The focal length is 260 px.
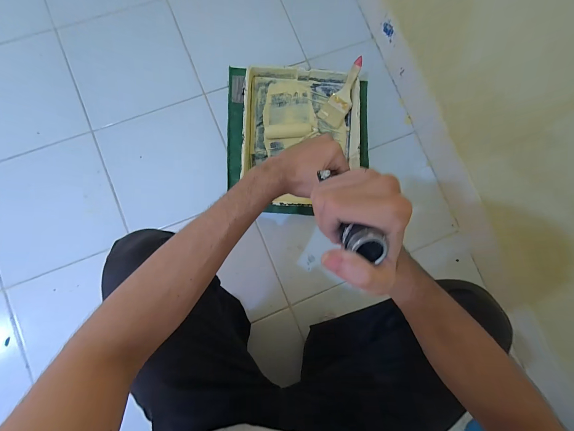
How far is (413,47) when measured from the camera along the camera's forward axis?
630 millimetres

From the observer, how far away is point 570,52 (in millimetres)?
398

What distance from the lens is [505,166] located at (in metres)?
0.532

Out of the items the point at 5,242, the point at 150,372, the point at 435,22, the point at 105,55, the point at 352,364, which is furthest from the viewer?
the point at 105,55

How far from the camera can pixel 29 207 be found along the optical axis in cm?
62.5

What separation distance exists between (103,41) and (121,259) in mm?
678

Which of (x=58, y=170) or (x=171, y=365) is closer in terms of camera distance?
(x=171, y=365)

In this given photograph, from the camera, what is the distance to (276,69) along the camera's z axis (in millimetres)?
628

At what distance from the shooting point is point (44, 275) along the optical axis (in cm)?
60.8

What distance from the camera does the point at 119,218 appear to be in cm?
63.4

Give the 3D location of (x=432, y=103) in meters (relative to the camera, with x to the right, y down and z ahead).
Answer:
(0.361, -0.279, 0.636)

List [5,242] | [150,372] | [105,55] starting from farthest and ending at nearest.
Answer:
[105,55], [5,242], [150,372]

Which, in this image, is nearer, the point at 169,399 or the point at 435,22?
the point at 169,399

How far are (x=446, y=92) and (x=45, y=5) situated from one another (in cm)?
103.8

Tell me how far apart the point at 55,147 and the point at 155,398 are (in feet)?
2.094

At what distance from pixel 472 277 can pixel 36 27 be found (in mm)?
1315

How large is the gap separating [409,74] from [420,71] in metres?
0.037

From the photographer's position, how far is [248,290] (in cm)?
64.9

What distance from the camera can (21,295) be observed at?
597 mm

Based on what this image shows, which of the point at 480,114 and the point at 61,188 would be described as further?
the point at 61,188

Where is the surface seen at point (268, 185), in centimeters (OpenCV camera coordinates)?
(-2.2, -3.6, 31.2)

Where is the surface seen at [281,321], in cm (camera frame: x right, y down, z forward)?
(-1.3, 27.8, 67.0)

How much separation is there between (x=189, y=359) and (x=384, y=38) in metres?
0.877
